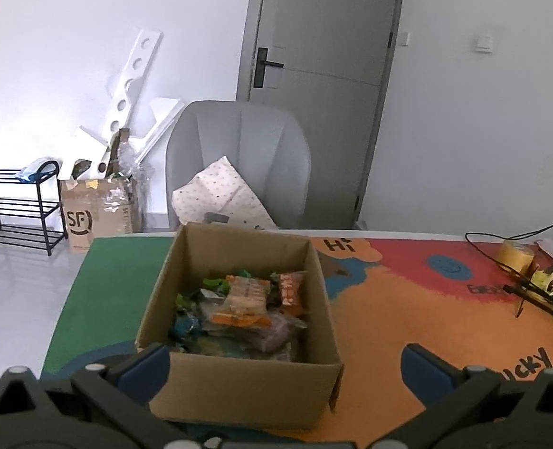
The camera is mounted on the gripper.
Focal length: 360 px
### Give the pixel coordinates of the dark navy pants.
Not visible

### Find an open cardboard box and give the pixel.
(x=243, y=387)

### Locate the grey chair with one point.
(x=238, y=159)

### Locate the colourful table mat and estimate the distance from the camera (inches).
(x=386, y=316), 18 inches

